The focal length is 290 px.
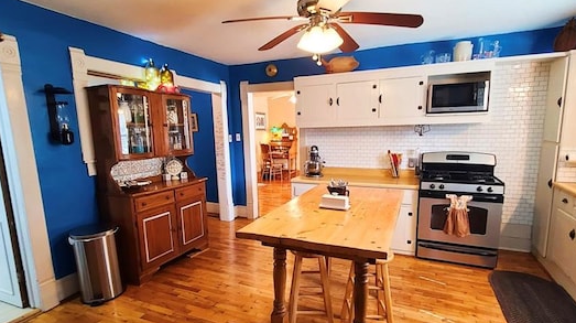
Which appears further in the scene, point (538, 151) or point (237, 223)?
point (237, 223)

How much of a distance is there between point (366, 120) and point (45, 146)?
10.3 feet

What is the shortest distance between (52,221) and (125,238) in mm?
574

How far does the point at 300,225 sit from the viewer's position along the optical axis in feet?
5.55

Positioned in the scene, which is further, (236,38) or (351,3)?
(236,38)

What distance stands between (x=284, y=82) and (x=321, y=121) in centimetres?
92

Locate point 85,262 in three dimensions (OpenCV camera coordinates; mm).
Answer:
(-1699, 854, 2463)

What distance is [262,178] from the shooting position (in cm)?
821

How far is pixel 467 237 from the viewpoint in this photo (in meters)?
2.97

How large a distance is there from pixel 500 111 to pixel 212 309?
11.8ft

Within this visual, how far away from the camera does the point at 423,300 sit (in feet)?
7.92

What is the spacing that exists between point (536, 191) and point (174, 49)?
4437 millimetres

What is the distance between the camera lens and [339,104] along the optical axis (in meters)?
3.63

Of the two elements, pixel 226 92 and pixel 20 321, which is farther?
pixel 226 92

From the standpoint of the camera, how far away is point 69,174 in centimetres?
262

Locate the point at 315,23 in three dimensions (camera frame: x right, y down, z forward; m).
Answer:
(0.17, -0.85, 1.86)

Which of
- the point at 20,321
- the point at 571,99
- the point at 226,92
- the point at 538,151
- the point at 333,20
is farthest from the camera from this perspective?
the point at 226,92

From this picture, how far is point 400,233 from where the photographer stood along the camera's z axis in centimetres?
327

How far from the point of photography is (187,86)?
381cm

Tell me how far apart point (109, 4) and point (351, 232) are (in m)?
2.51

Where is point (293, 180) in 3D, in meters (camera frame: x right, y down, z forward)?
(0.07, 0.24, 3.65)

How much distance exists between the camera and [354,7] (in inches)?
97.2

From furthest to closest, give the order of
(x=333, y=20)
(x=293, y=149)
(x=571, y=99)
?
(x=293, y=149) > (x=571, y=99) > (x=333, y=20)
